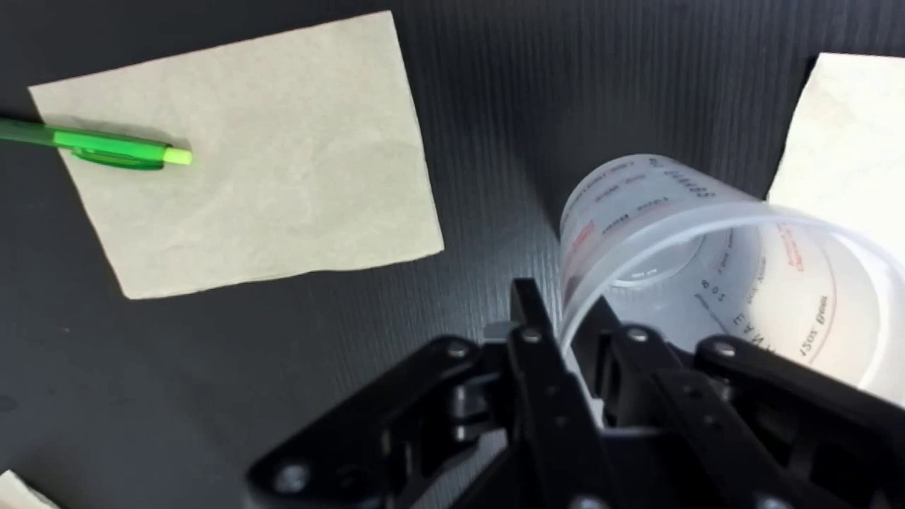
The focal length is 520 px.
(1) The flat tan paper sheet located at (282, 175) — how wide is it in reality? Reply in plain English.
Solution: The real-world width of the flat tan paper sheet located at (282, 175) is close to 0.106 meters.
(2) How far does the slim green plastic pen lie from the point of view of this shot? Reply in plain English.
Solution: From where the picture was taken, the slim green plastic pen is about 0.226 meters away.
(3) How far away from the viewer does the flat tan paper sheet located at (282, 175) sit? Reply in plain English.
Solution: Relative to the camera, the flat tan paper sheet located at (282, 175) sits at a depth of 0.233 meters.
